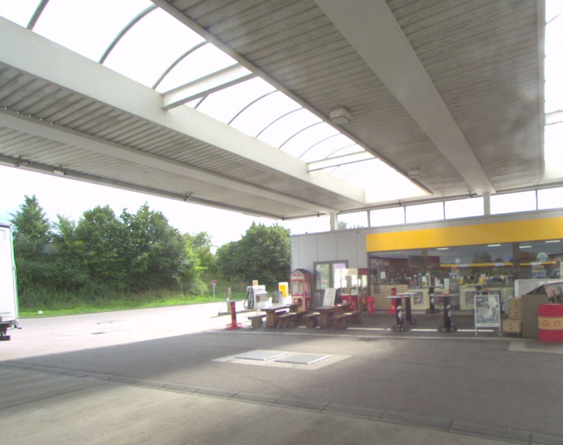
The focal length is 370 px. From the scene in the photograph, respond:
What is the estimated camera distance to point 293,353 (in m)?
9.16

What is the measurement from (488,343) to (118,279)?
98.8 feet

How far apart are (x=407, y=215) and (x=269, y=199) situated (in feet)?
20.7

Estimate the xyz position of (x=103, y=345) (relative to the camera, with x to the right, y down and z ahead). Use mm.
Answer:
(-5921, 4220, 13421)

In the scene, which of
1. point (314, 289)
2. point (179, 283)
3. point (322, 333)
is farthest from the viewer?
point (179, 283)

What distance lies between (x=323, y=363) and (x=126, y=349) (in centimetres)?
722

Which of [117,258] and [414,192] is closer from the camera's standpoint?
[414,192]

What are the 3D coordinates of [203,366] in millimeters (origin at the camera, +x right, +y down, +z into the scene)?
(-1657, 3123, 8122)

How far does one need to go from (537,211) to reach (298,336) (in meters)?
10.2

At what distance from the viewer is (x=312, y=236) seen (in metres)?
19.0

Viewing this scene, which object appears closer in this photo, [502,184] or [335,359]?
[335,359]

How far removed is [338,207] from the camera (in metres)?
17.0

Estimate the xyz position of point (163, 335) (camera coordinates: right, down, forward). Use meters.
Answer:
(-4.56, 4.48, 15.21)

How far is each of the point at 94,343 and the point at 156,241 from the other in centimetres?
2080

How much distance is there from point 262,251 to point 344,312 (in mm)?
27642

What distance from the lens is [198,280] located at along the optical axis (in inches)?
1507

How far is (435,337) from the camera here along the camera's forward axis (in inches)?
392

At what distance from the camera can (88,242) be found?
112 ft

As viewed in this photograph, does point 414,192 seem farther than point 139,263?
No

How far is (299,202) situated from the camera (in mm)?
15749

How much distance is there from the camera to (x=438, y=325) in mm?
12161

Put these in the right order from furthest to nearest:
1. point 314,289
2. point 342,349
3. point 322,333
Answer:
point 314,289
point 322,333
point 342,349

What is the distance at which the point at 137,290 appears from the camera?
33028 mm
